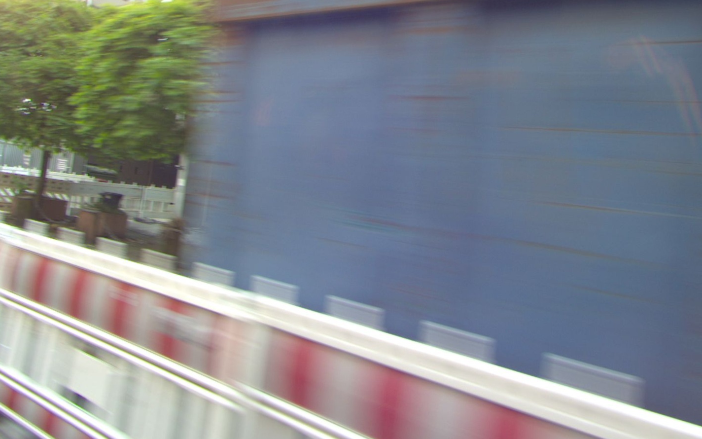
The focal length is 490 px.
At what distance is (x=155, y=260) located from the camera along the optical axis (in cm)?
901

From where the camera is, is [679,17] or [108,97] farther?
[108,97]

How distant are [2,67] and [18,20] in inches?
54.0

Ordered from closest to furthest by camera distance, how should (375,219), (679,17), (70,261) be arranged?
(679,17) → (375,219) → (70,261)

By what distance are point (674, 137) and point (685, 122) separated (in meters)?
0.17

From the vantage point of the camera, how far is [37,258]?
786 centimetres

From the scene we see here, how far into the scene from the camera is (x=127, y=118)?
19.2 ft

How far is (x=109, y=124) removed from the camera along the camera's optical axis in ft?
23.5

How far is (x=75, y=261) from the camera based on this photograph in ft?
26.1

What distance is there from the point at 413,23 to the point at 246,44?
0.92 metres

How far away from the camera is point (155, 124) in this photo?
580 centimetres

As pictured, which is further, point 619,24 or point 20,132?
point 20,132

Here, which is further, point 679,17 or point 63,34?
point 63,34

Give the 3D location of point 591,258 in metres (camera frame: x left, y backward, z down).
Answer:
(-0.72, -1.43, 0.11)

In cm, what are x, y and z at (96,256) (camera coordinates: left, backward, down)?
(441, -869, 61)

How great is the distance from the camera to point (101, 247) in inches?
378

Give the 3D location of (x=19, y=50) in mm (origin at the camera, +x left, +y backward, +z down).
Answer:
(6559, -9879, -3237)

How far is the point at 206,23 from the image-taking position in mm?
2126

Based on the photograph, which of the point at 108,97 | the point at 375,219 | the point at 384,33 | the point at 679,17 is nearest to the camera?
the point at 679,17

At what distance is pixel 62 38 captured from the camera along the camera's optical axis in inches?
388

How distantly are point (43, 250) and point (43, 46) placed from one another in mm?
4037

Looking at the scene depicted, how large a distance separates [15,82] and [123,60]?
4808mm

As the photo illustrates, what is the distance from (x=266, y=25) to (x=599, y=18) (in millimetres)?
1315
